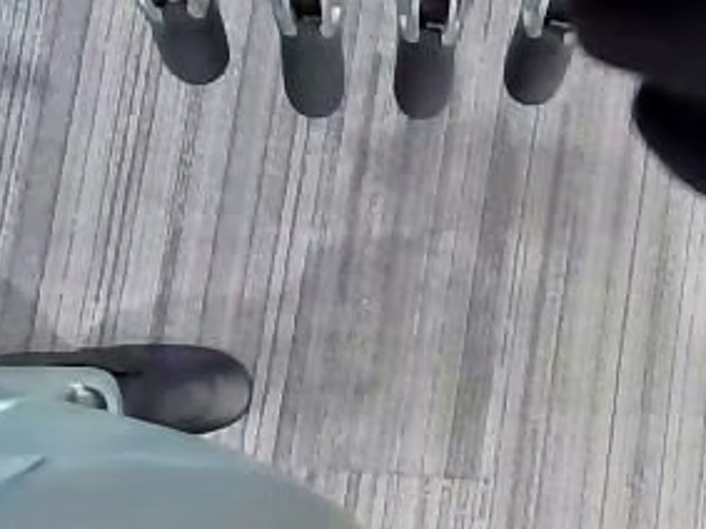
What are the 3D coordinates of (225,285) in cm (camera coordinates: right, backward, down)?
(-9.5, -59.9, 1.6)

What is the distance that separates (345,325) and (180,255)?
137mm

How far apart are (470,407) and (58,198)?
0.36 meters

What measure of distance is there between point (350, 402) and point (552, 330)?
18.8cm

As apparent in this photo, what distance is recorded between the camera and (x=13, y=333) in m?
0.57

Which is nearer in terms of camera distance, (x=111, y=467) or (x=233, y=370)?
(x=111, y=467)

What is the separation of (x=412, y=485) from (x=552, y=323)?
18.1cm

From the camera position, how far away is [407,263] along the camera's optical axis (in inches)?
24.89

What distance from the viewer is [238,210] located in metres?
0.60

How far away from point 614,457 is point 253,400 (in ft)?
1.06

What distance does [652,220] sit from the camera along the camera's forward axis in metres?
0.70

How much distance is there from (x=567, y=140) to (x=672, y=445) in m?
0.29

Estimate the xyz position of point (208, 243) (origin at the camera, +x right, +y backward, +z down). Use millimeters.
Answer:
(-108, -597, -16)

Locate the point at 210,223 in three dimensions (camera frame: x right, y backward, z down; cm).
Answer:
(-10.6, -59.8, -3.1)

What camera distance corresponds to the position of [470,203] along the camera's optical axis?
0.65 meters

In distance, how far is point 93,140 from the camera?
1.915ft

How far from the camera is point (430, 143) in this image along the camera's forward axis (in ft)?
2.10

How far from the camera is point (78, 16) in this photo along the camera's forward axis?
58.4 centimetres

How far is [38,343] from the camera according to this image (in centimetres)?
57.4

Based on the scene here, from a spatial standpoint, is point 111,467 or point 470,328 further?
point 470,328
